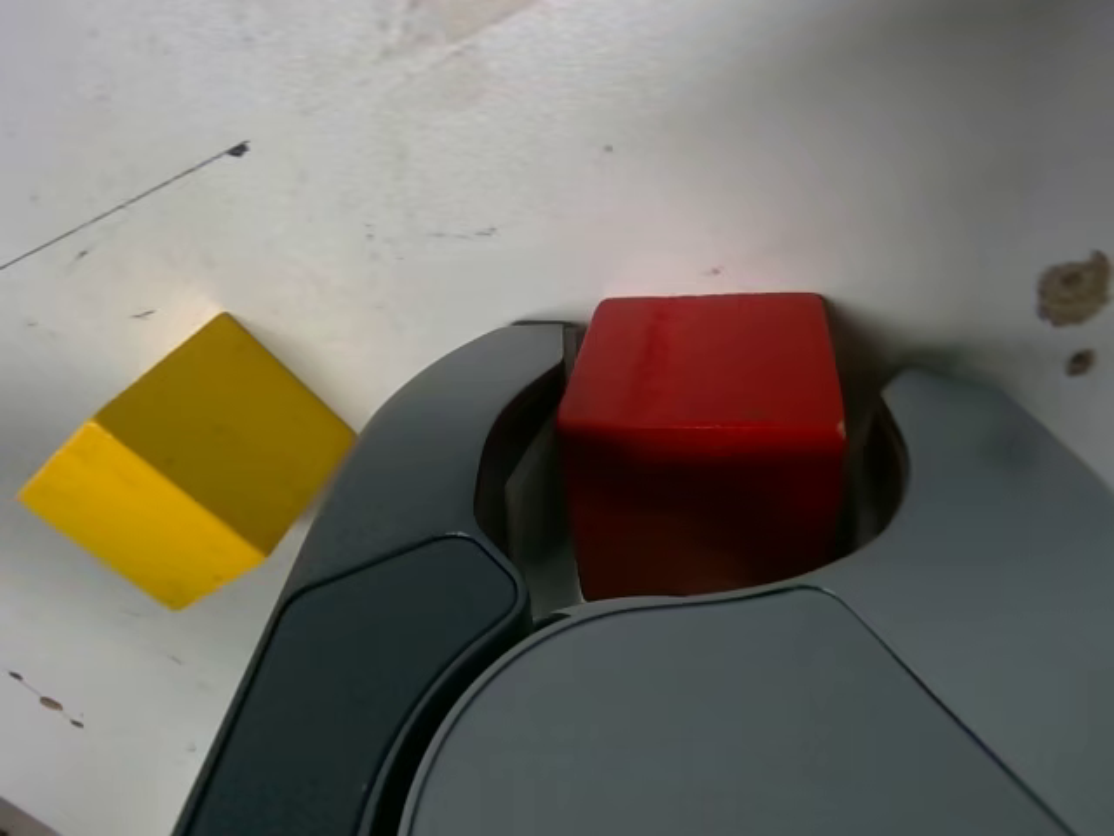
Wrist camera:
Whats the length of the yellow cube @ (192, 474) My estimate is 56 mm.
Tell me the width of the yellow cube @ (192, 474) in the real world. Probably around 40 mm.
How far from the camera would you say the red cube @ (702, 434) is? 94 mm.
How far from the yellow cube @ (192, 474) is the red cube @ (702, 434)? My estimate is 98 mm.
